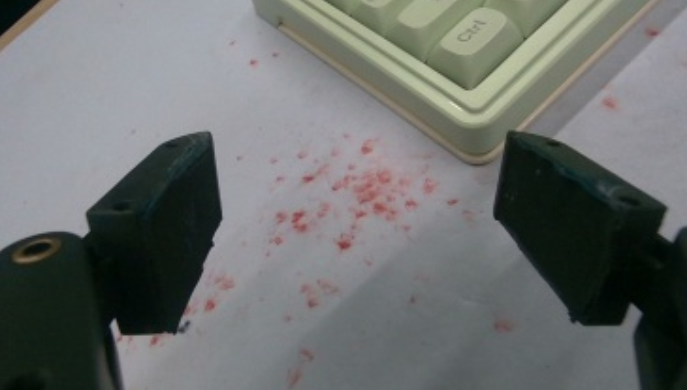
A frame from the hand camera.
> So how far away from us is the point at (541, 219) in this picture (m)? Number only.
0.098
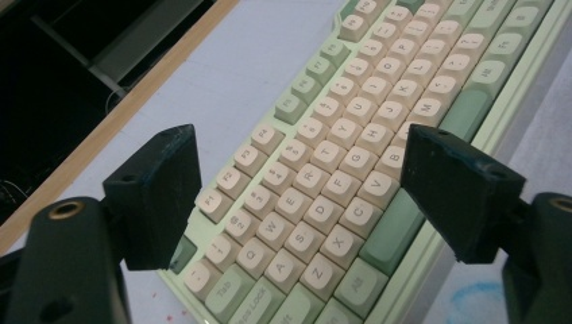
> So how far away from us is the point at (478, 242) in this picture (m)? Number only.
0.077
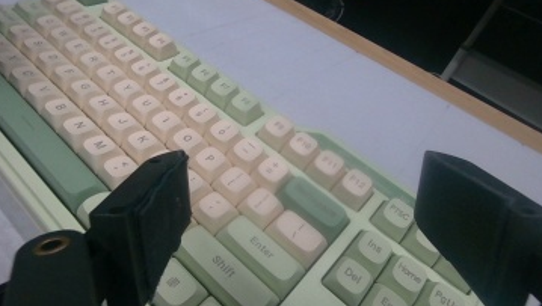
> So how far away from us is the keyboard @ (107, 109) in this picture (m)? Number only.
0.188
